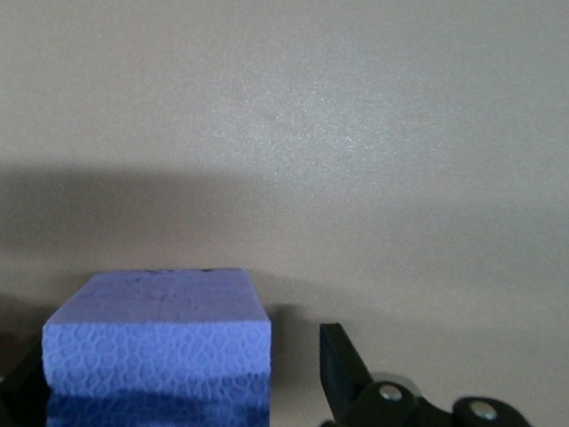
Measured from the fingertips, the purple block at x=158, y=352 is 55 mm away.
